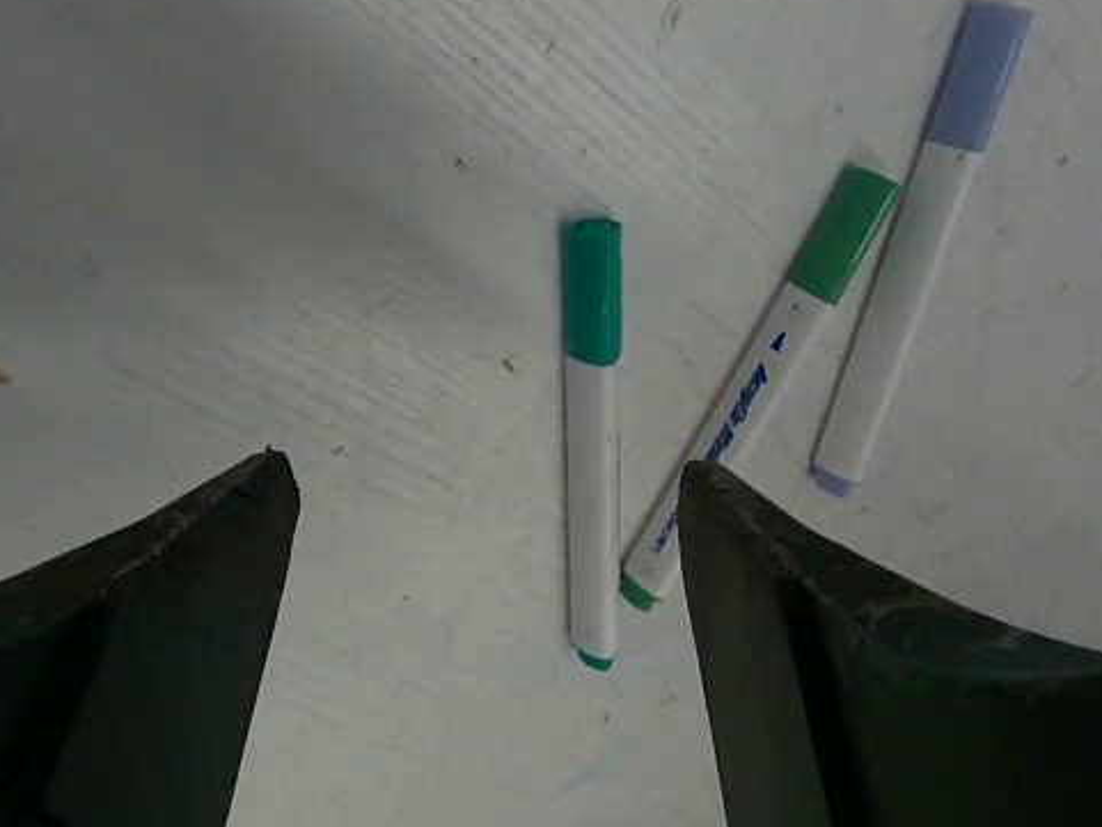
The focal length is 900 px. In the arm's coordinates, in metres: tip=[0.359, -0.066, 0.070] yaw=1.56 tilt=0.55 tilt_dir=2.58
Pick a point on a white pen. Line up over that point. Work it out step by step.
White pen: at (993, 35)
Where the gripper would land: (415, 354)
Gap right in the image ≈ 0.127 m
Gap up in the image ≈ 0.063 m
Image right, in the arm's axes = (cos(yaw), sin(yaw)) = (cos(1.56), sin(1.56)) = (0.011, 1.000)
Image up, in the arm's axes = (-sin(yaw), cos(yaw)) = (-1.000, 0.011)
Move = gap right * image right + gap up * image up = 0.127 * (0.011, 1.000) + 0.063 * (-1.000, 0.011) = (-0.062, 0.128) m
Target = tip + move = (0.359, -0.066) + (-0.062, 0.128) = (0.297, 0.062) m
Distance to move = sqrt((-0.062)^2 + 0.128^2) = 0.142 m
Lined up before the move (within 0.02 m)? 0.142 >= 0.02, so no
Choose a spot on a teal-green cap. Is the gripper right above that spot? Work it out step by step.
Teal-green cap: at (848, 221)
Where the gripper would land: (415, 354)
Gap right in the image ≈ 0.100 m
Gap up in the image ≈ 0.024 m
Image right, in the arm's axes = (cos(yaw), sin(yaw)) = (cos(1.56), sin(1.56)) = (0.011, 1.000)
Image up, in the arm's axes = (-sin(yaw), cos(yaw)) = (-1.000, 0.011)
Move = gap right * image right + gap up * image up = 0.100 * (0.011, 1.000) + 0.024 * (-1.000, 0.011) = (-0.023, 0.100) m
Target = tip + move = (0.359, -0.066) + (-0.023, 0.100) = (0.336, 0.034) m
Distance to move = sqrt((-0.023)^2 + 0.100^2) = 0.103 m
Lined up (within 0.02 m)? 0.103 >= 0.02, so no
